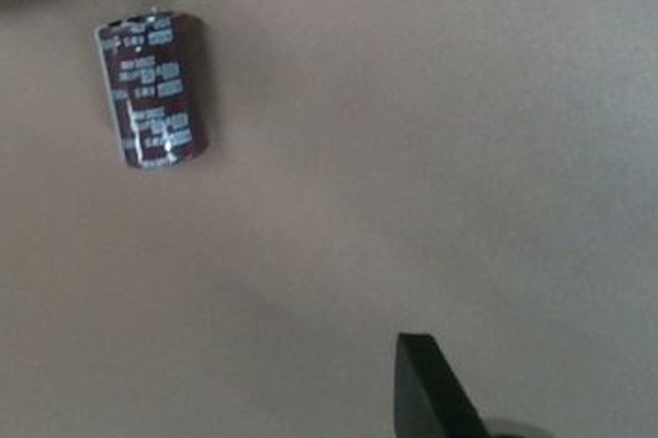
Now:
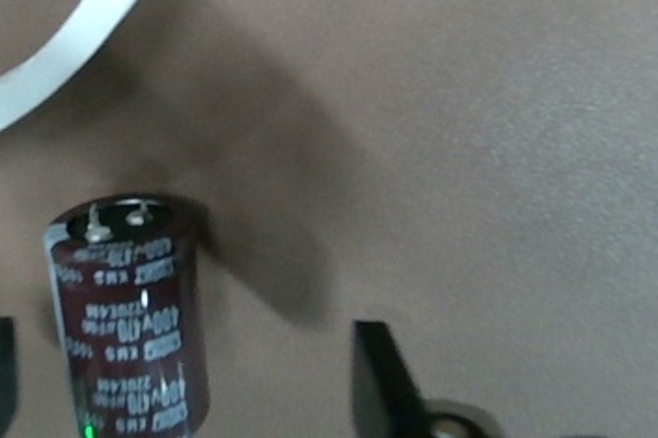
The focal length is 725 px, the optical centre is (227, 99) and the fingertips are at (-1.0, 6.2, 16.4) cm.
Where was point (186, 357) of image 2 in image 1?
[187, 99]
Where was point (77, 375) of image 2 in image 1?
[120, 115]
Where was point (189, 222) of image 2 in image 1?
[184, 18]
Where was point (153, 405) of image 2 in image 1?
[167, 128]
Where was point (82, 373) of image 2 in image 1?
[123, 111]
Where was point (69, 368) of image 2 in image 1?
[115, 112]
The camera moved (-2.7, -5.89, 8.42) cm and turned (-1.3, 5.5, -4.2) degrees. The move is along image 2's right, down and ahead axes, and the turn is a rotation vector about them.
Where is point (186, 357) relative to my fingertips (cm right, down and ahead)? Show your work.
In image 1: (187, 99)
Lens distortion: small
With the camera's turn undone = (187, 99) rotated by (1.3, -5.5, 4.2) degrees = (117, 77)
Disparity in y = 77 - 357 = -280 px
Pixels from centre = 77 - 99 = -22 px
Depth = (focal length × move down - pixels from centre × move ahead) / disparity = (725 × (-5.89) - (-22) × 8.42) / (-280) = (-4270.25 - (-185.24)) / (-280) = -4085.01 / (-280) = 14.6 cm
Right of the camera = (x - centre x) × depth / focal length = (186 - 227) × 14.6 / 725 = -0.8 cm
Down from the camera = (y - centre y) × depth / focal length = (357 - 99) × 14.6 / 725 = 5.2 cm
Offset = (right, down, depth) - fingertips = (-0.8, 5.2, 14.6) - (-1.0, 6.2, 16.4) = (0.2, -1.0, -1.8) cm
If I closed now, would that point be between the fingertips? maybe
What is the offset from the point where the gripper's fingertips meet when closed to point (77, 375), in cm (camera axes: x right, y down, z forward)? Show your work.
In image 1: (120, 115)
Lens distortion: small
With the camera's turn undone = (120, 115) rotated by (1.3, -5.5, 4.2) degrees = (47, 88)
Disparity in y = 88 - 375 = -287 px
Pixels from centre = 88 - 99 = -11 px
Depth = (focal length × move down - pixels from centre × move ahead) / disparity = (725 × (-5.89) - (-11) × 8.42) / (-287) = (-4270.25 - (-92.62)) / (-287) = -4177.63 / (-287) = 14.6 cm
Right of the camera = (x - centre x) × depth / focal length = (77 - 227) × 14.6 / 725 = -3.0 cm
Down from the camera = (y - centre y) × depth / focal length = (375 - 99) × 14.6 / 725 = 5.6 cm
Offset = (right, down, depth) - fingertips = (-3.0, 5.6, 14.6) - (-1.0, 6.2, 16.4) = (-2.0, -0.6, -1.8) cm
If I closed now, would that point be between the fingertips? maybe
